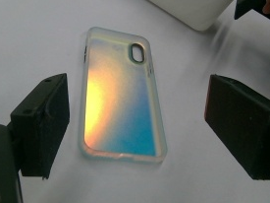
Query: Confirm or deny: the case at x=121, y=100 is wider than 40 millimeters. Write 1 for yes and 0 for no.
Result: 1
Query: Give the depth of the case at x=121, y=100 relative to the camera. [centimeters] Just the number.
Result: 20.5
